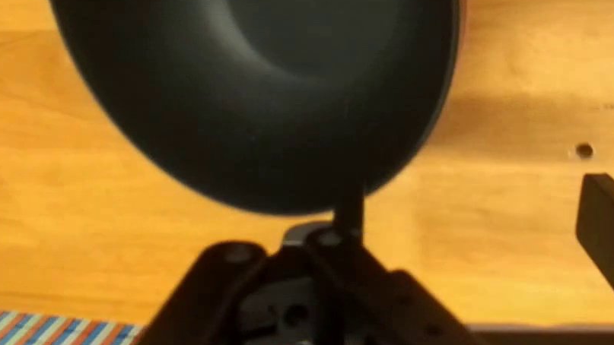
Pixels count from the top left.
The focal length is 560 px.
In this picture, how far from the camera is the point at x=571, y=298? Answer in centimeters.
It's roughly 31.3 cm from the lens.

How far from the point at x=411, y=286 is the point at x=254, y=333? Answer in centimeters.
Around 3.6 cm, point to point.

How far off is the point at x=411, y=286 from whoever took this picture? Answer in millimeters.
Somewhere near 97 mm.

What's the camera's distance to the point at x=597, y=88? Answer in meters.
0.254 m.

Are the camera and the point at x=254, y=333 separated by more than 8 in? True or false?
false

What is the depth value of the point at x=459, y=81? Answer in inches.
Around 10.9 in.

